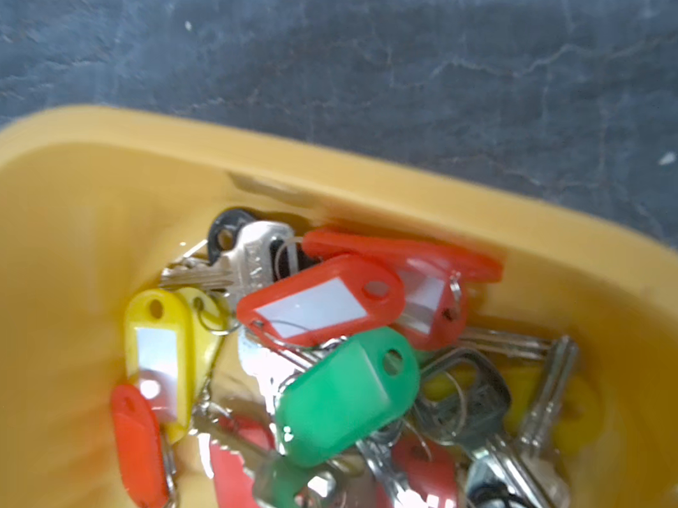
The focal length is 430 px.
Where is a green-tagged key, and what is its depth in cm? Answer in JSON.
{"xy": [356, 390], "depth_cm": 11.1}
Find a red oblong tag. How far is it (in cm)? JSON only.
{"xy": [344, 297], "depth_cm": 10.3}
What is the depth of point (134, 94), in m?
0.15
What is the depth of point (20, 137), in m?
0.08
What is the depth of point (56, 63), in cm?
15.5
